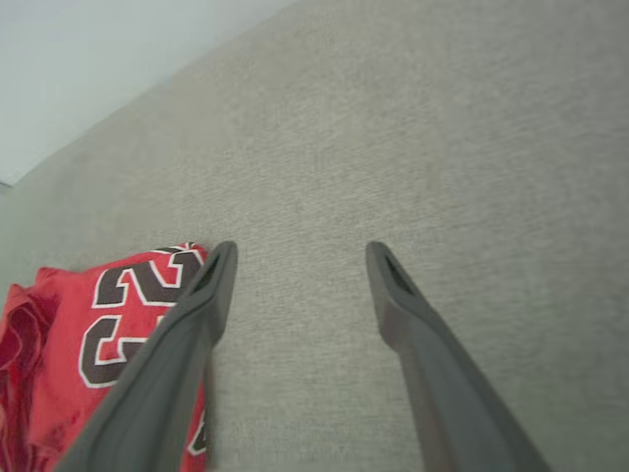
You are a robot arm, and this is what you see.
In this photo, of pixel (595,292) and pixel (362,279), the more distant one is pixel (362,279).
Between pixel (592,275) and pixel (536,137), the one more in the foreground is pixel (592,275).
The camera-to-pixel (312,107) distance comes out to 25.8cm.
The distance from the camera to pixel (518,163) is 17.2cm.
